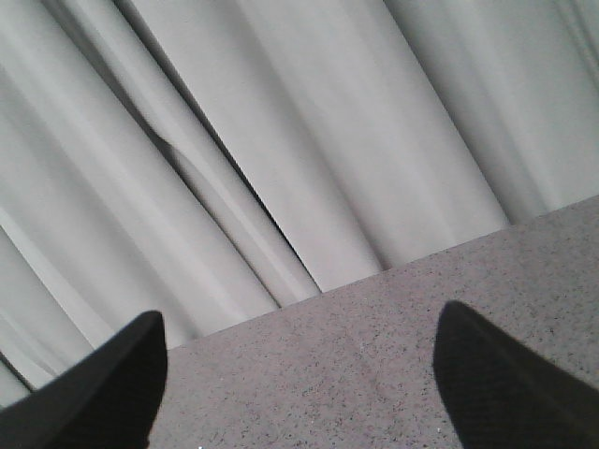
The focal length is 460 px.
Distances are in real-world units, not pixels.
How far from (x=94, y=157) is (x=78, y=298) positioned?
0.845ft

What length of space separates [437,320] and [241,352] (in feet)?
0.938

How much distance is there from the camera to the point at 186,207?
65.2cm

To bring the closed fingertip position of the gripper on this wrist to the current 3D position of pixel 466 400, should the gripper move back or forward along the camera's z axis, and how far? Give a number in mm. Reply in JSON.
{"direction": "back", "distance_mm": 19}

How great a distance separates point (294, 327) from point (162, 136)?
0.311 metres

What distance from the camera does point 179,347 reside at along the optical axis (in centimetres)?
76.1

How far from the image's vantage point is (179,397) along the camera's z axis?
0.616m

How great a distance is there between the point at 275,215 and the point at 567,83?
14.36 inches

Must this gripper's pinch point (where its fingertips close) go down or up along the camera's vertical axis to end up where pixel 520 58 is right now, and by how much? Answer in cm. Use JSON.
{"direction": "up", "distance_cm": 19.2}

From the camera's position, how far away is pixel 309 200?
59.3cm

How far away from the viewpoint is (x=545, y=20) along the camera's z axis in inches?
18.22

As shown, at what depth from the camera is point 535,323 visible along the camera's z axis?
0.398 m

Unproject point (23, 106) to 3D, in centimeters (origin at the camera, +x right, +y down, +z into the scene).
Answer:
(-39.0, -15.2, 64.6)

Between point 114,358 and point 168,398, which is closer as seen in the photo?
point 114,358

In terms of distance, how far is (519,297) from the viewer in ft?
1.429

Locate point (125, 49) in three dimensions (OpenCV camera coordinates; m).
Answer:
(-0.216, -0.202, 0.563)

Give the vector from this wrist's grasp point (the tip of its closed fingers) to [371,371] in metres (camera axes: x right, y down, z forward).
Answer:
(0.067, 0.124, 0.338)

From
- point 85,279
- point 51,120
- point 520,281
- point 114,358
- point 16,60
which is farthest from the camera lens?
point 85,279

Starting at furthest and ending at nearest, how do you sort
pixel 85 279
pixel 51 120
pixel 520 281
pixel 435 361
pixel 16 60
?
pixel 85 279
pixel 51 120
pixel 16 60
pixel 520 281
pixel 435 361

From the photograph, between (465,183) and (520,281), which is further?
(465,183)

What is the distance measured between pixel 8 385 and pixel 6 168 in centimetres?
50.6

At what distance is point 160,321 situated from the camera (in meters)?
0.107

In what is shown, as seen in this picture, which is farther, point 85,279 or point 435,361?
point 85,279

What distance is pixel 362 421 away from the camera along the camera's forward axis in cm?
40.6

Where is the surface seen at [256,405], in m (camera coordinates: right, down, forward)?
(-0.051, 0.210, 0.508)

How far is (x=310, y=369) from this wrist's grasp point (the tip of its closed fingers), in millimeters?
421

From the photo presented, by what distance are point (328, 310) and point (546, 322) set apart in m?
0.275
